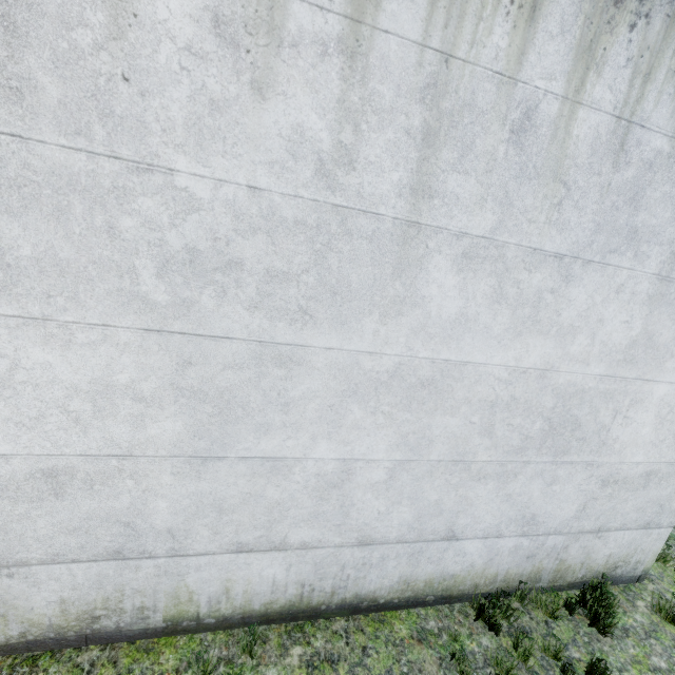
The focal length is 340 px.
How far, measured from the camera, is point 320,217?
308 cm

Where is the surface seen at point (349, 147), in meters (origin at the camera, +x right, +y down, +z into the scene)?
(0.11, -1.67, 2.95)

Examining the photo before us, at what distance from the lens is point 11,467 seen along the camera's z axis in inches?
124

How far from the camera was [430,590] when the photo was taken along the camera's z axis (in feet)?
16.5

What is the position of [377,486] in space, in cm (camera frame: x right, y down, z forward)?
(49, 185, 419)

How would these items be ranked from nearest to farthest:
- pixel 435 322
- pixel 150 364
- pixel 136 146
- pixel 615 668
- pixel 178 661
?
pixel 136 146 < pixel 150 364 < pixel 435 322 < pixel 178 661 < pixel 615 668

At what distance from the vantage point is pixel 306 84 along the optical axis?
9.00 ft

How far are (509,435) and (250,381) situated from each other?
3399 millimetres

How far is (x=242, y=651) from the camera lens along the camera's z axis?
13.4 ft

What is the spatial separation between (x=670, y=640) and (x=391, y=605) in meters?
4.52

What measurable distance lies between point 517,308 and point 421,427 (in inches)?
69.7

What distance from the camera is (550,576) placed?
18.3 ft

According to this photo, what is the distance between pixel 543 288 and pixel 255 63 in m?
3.59

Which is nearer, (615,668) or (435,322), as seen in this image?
(435,322)

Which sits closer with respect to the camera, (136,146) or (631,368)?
(136,146)

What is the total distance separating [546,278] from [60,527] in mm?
5812

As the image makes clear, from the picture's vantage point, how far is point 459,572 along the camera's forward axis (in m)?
5.04

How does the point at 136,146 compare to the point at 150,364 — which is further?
the point at 150,364

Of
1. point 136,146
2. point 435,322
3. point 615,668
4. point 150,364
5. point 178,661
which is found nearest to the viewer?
point 136,146

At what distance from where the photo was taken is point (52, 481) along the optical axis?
10.7 ft

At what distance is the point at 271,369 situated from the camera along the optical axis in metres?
3.42

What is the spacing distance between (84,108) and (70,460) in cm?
306

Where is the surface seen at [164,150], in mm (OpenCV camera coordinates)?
(-1370, -1479, 2666)
